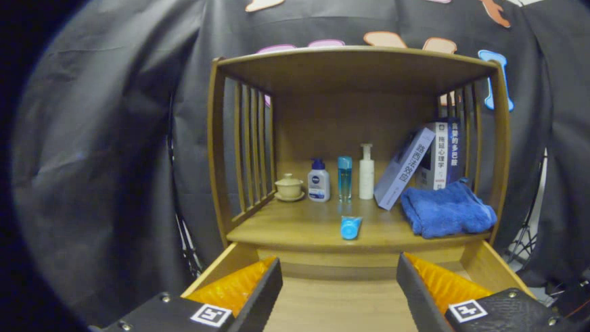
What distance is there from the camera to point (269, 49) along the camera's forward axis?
715 millimetres

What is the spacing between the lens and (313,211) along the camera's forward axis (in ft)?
1.772

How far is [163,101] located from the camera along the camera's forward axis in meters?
0.660

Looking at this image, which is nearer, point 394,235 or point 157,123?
point 394,235

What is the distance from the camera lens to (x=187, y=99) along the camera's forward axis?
2.295 ft

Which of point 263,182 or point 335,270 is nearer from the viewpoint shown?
point 335,270

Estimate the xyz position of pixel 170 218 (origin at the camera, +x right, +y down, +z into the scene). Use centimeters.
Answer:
(-45.4, 19.9, 68.1)

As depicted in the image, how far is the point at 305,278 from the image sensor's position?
413 mm

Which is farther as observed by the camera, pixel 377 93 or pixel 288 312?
pixel 377 93

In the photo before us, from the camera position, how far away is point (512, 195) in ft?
1.947

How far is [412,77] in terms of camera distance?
430 millimetres

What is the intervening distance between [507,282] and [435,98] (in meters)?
0.631

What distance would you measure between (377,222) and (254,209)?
296 mm

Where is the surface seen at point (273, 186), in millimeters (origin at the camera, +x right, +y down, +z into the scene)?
(-68, 74, 690)

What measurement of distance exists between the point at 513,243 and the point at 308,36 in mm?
1479

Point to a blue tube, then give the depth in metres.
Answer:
[350,227], 0.361 metres

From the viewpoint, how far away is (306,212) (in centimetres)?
53.1

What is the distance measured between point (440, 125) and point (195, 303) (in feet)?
1.881
